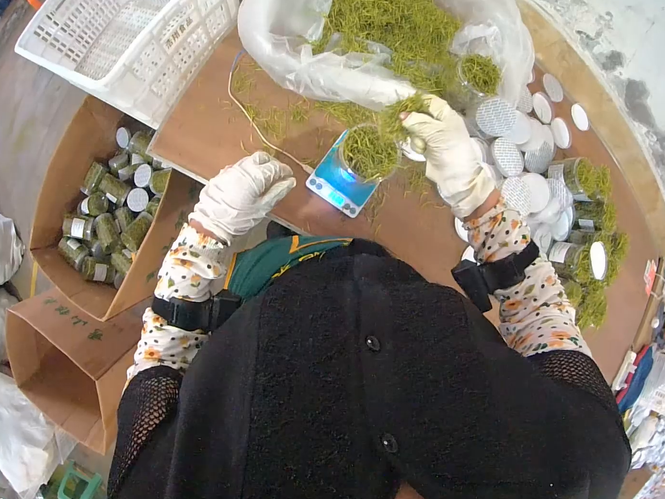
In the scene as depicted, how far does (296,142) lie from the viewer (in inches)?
19.45

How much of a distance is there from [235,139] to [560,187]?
2.212 ft

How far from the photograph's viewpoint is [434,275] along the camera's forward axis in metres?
0.559

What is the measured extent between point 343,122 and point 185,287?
15.06 inches

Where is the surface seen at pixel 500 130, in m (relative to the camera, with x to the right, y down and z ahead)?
(0.338, -0.246, 0.496)

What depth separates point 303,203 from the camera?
512 millimetres

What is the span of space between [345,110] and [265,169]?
0.249 m

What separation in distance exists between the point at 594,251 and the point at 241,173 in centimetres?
69.6

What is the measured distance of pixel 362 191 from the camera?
0.506 metres

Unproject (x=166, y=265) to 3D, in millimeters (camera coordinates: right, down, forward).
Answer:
(-189, 17, 299)

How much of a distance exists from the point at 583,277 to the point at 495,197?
0.416m

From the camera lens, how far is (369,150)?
0.378 m

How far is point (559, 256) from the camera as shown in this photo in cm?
51.9

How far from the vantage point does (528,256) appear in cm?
30.3

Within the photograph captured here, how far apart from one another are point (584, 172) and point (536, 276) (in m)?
0.402

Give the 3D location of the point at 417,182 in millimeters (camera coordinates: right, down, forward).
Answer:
(159, -127, 532)

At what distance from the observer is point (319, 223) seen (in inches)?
20.46

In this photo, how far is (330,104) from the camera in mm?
490
